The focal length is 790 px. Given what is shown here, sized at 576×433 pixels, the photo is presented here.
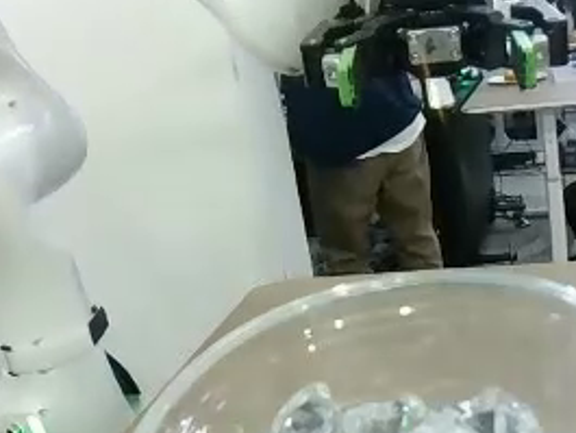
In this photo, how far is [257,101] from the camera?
189.5 cm

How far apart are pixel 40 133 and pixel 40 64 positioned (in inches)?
46.43

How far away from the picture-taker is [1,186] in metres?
0.72

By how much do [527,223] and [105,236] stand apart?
83.49 inches

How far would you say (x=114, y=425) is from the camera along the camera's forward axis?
0.83 m

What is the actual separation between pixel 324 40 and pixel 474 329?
328mm

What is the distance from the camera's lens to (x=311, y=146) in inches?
84.09

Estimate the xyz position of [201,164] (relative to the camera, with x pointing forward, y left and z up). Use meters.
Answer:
(1.866, 0.207, 0.125)

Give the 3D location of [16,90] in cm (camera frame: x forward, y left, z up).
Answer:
(76.4, 27.4, 13.0)

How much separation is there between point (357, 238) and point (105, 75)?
0.84 m

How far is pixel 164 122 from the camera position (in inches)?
72.90

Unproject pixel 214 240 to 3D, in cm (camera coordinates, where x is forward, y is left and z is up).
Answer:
(192.3, 18.1, -5.6)

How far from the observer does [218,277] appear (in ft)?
6.40

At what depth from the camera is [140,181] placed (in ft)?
6.26

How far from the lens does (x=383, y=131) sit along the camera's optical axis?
212.7cm

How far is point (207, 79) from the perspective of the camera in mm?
1803

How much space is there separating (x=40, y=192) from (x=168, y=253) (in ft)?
3.84

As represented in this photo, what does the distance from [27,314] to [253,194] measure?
112.1 centimetres
